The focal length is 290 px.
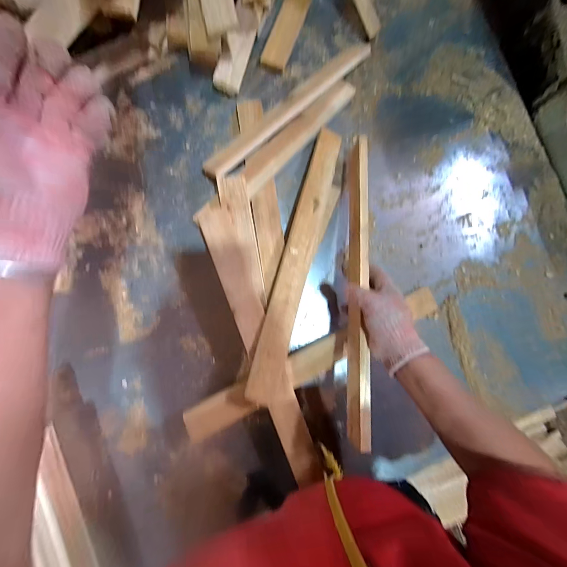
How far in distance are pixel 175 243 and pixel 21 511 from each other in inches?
15.86

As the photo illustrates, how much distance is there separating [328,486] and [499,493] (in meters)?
0.16

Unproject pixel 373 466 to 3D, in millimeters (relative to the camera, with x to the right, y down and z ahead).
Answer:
(170, 345, 538)

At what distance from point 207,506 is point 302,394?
0.800ft

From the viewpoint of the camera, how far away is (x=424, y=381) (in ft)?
1.18

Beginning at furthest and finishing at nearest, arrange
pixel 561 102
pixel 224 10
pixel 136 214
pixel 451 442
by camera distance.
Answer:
pixel 561 102, pixel 136 214, pixel 224 10, pixel 451 442

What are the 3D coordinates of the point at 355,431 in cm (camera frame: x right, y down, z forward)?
(10.2, 21.1, 40.7)

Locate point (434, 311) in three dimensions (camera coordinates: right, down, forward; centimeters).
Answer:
(30.2, 5.6, 57.1)

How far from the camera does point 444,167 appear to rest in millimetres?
610

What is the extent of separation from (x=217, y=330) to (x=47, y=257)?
1.067 ft

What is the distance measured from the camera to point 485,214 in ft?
2.00

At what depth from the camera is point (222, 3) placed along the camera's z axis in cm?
43.8

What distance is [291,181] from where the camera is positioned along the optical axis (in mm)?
553

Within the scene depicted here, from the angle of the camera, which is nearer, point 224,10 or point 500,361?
point 224,10

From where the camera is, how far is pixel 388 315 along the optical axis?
384mm

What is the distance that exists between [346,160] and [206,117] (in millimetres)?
288

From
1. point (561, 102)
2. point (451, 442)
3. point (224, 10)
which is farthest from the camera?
point (561, 102)

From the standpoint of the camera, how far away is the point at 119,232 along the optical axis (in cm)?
52.4

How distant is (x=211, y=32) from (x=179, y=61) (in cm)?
15.1

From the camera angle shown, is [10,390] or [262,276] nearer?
[10,390]

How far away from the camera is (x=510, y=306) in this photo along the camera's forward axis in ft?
1.97

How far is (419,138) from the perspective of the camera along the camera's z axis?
61.0cm
